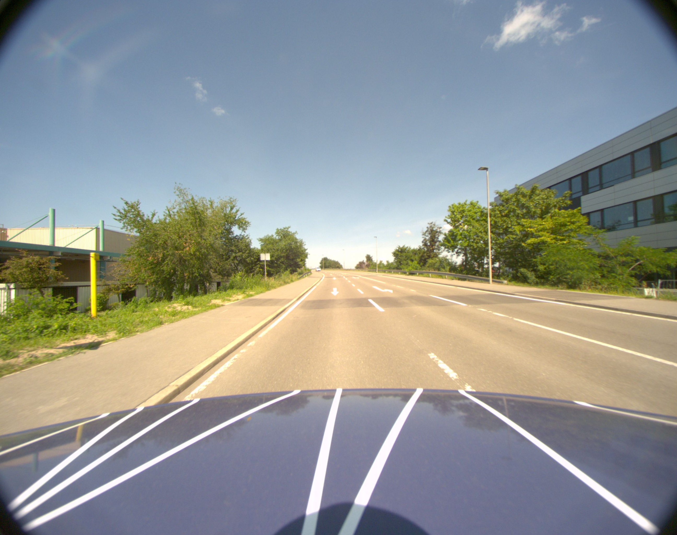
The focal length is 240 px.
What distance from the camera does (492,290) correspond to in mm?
13772

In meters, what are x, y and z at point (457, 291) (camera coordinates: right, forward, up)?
(7.17, 14.53, -1.33)

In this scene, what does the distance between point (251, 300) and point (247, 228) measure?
29.5ft

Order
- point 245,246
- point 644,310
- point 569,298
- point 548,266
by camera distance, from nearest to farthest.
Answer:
point 644,310 < point 569,298 < point 548,266 < point 245,246

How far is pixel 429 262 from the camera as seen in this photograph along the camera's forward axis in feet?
103

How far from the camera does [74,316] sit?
25.6 feet

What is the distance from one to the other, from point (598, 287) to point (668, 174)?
56.6ft

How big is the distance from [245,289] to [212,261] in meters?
3.89

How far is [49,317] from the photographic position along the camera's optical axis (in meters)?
7.23

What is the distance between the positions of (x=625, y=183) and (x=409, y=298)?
84.5ft

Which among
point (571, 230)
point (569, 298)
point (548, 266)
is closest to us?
point (569, 298)

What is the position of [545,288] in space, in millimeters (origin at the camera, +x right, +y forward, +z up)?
(11801, 13623, -1016)

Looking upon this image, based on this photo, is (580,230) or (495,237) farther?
(495,237)

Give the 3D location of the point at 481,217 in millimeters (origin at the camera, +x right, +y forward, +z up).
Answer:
(12612, 21197, 4644)

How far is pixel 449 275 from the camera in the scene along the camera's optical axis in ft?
75.8

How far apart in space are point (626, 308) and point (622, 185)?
23.4 metres

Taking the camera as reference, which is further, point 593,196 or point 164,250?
point 593,196

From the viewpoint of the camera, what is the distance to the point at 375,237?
53.3m

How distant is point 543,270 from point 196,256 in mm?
20337

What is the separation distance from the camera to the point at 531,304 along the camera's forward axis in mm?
9403

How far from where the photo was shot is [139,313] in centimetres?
790

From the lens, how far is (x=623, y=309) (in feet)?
24.7

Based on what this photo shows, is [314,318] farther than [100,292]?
No
